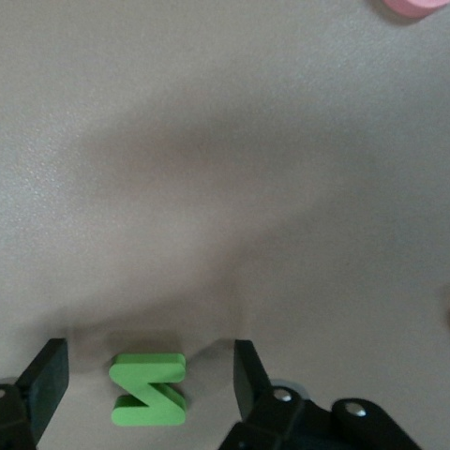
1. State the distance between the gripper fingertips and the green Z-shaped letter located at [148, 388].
~0.5 in
